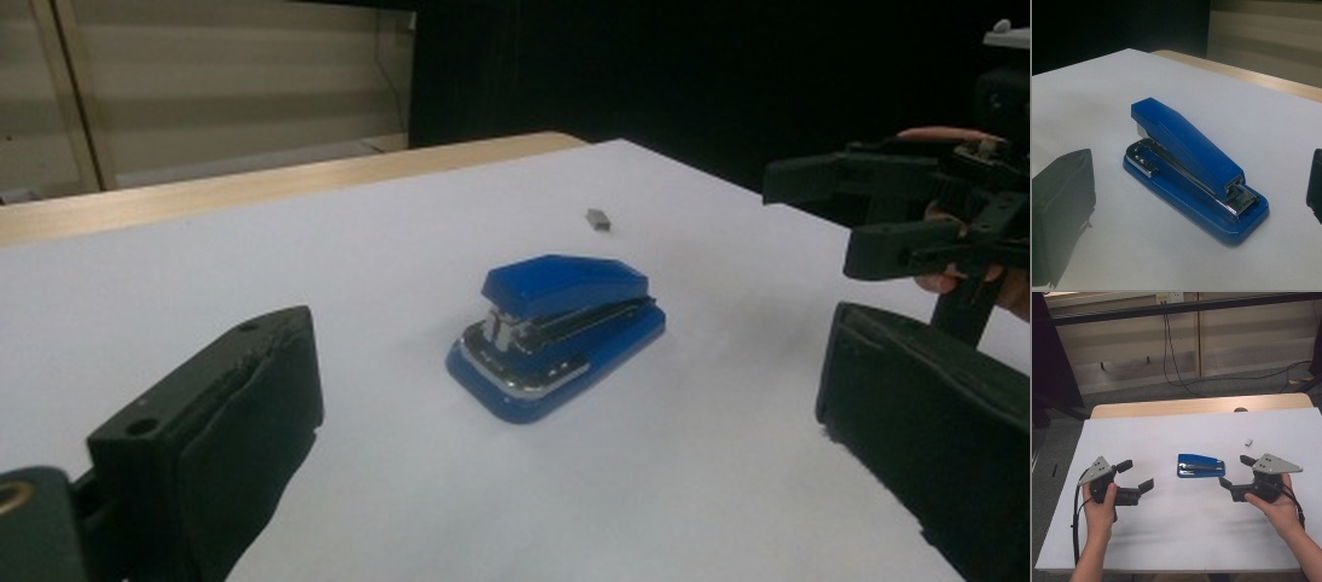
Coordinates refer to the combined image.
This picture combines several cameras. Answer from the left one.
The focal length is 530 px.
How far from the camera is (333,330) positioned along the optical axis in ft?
0.874

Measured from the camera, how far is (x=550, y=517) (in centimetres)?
19.9

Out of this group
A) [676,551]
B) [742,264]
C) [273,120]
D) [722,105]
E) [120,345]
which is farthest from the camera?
[273,120]

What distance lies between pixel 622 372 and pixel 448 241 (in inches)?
6.15

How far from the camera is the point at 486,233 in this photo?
15.25 inches

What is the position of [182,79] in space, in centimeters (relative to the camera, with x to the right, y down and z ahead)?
(-81.4, -52.3, 128.3)

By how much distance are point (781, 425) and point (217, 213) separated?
0.355 m

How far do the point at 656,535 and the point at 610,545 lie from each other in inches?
0.79

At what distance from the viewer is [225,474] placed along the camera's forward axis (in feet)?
0.208

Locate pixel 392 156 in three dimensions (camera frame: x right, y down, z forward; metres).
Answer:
(-0.127, -0.140, 0.546)

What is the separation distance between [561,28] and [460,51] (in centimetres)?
33.4

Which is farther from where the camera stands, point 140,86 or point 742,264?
point 140,86

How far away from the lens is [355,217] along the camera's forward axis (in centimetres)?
37.2

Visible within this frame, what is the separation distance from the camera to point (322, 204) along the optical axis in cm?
37.9

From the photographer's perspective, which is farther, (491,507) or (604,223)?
(604,223)

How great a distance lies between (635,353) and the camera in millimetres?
293

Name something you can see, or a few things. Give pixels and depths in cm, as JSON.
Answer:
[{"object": "stapler", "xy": [560, 333], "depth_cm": 25.5}]

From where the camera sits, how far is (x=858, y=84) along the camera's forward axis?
0.766 meters
